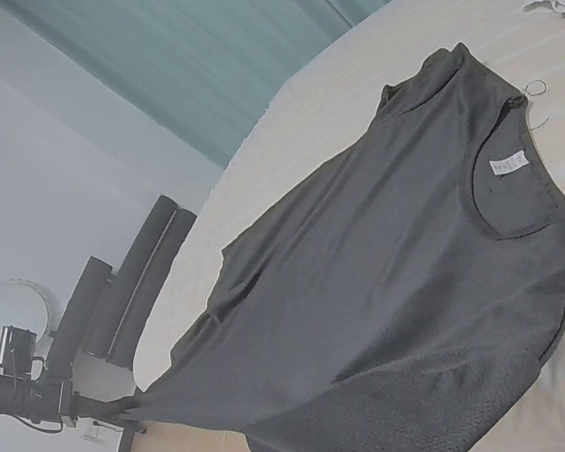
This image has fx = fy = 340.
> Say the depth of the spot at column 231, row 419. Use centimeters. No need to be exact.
around 36cm
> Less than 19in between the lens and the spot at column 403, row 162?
yes
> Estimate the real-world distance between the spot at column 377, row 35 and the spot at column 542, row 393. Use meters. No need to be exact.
around 1.04m
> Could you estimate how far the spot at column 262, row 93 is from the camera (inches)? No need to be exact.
around 93in
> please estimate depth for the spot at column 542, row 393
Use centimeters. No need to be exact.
around 14cm
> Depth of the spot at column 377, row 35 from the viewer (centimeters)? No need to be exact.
around 94cm
